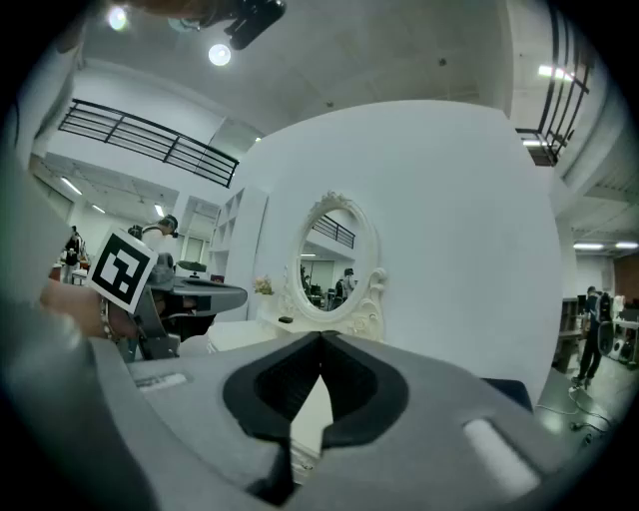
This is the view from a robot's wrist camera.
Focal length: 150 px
Depth of the spot at pixel (229,236) from the viewer in m? Just the number.
Answer: 1.41
Let me know the depth of the spot at pixel (373,153). Use m. Just the number.
Answer: 0.72
Which object, the spot at pixel (282,169) or the spot at pixel (299,282), has more distance to the camera?
Answer: spot at pixel (282,169)
Let me know whether the spot at pixel (303,153) is farther from the camera than 0.5 metres.
Answer: Yes
So how far away from us is the spot at pixel (227,132) in this picture in m? Just the number.
Answer: 3.24
Can you tell how far the spot at pixel (253,123) is from the camera in m? Just the number.
Answer: 3.30
How much distance lies between the spot at pixel (299,282) and the spot at pixel (227,132), point to point in m? Just the number.
Answer: 5.13
